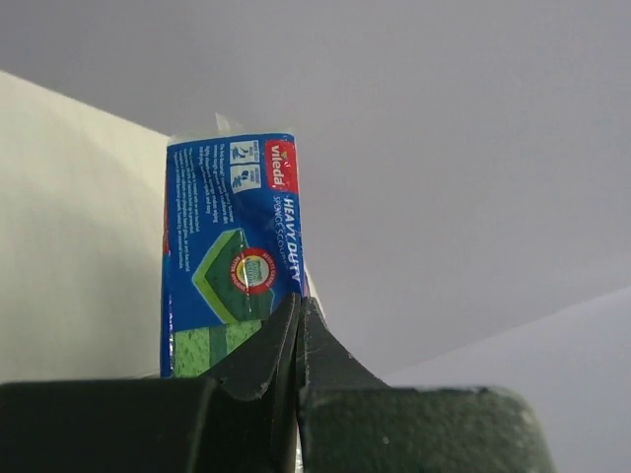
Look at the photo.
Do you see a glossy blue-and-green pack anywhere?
Yep
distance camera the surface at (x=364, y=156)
The surface at (x=364, y=156) sits about 53.9 cm away.
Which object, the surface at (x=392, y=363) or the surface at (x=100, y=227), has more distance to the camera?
That's the surface at (x=392, y=363).
